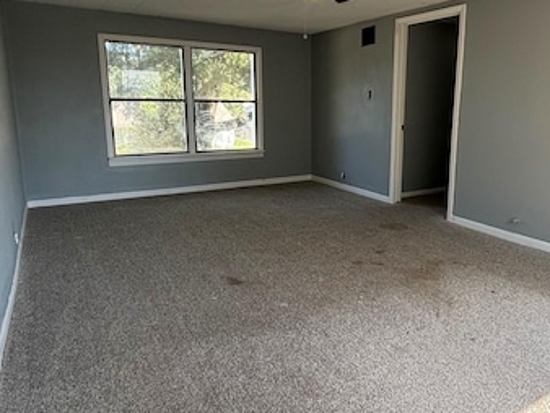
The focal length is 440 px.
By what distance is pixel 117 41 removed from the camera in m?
5.59

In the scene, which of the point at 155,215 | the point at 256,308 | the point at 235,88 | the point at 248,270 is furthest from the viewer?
the point at 235,88

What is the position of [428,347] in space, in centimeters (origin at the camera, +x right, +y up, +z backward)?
(85, -76, -236)

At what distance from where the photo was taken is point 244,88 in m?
6.47

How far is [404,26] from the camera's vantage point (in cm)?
501

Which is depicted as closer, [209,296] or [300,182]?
[209,296]

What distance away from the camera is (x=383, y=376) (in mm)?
2139

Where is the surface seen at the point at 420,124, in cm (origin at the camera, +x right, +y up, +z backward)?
(197, 111, -563)

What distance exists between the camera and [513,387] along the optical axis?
199cm

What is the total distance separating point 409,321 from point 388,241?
5.13 ft

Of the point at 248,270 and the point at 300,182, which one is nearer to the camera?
the point at 248,270

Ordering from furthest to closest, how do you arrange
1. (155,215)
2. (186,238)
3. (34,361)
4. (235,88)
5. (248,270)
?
(235,88) → (155,215) → (186,238) → (248,270) → (34,361)

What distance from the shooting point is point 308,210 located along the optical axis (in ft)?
17.4

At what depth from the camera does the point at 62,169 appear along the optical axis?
5.66 m

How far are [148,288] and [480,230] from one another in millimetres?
3207

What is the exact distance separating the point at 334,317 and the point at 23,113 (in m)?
4.54

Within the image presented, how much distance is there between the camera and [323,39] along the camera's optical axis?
641 cm

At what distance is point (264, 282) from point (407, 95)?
3415 mm

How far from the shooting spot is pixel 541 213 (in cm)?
371

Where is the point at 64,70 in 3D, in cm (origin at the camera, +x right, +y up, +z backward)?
(-247, 164, -542)

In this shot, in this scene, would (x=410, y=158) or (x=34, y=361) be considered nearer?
(x=34, y=361)

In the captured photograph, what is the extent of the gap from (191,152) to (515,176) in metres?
4.19

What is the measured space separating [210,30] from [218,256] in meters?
3.56
